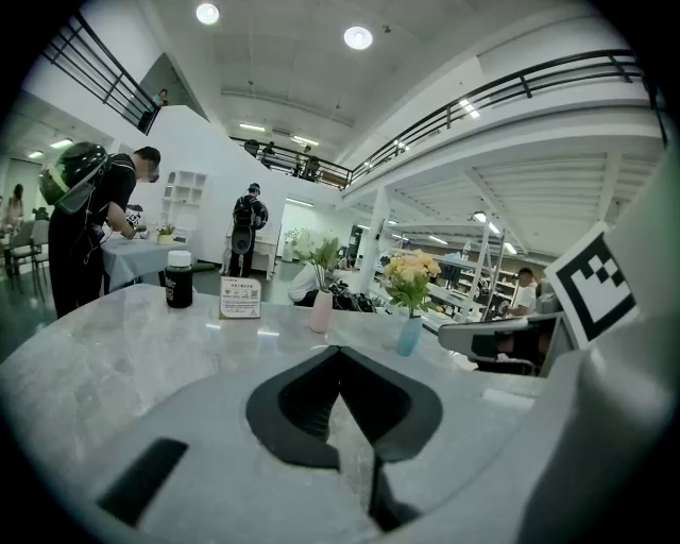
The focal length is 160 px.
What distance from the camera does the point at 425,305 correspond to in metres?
0.416

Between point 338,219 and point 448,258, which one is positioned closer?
point 448,258

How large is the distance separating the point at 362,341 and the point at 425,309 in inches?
8.21

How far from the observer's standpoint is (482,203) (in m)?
2.504

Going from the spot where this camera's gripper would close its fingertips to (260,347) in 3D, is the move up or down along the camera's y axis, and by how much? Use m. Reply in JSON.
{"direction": "down", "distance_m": 0.133}

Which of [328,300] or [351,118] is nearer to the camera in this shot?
[328,300]

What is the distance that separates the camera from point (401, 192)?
341.0 cm

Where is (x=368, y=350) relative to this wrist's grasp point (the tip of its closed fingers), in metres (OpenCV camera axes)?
(0.071, 0.179, 0.309)

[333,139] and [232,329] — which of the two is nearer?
[232,329]

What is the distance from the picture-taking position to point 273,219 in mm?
3234

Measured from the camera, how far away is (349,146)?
5167 millimetres

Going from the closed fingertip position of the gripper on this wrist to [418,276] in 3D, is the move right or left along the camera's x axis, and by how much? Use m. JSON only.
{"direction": "right", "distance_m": 0.193}

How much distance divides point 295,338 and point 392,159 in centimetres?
327.1

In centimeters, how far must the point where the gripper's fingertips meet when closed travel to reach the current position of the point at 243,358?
29.9

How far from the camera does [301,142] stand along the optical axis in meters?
5.189

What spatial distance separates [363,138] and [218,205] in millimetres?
4679

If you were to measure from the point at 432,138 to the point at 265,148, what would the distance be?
4.877 meters

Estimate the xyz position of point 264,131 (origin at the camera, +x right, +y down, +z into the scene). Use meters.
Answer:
(-2.800, -5.038, 4.523)

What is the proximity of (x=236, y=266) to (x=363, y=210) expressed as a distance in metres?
4.229

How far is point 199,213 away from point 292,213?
3.004 metres

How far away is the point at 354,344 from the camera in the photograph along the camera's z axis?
432 mm

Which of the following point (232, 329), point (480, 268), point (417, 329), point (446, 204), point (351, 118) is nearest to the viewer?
point (232, 329)

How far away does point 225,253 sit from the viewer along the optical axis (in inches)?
105.08

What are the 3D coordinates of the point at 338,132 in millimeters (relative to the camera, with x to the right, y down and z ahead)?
(-66, -5297, 5179)

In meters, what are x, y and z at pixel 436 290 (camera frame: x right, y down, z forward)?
(1.145, 0.275, 1.741)

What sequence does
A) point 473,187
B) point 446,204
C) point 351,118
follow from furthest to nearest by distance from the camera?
point 351,118 → point 446,204 → point 473,187

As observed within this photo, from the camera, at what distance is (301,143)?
520.8 centimetres
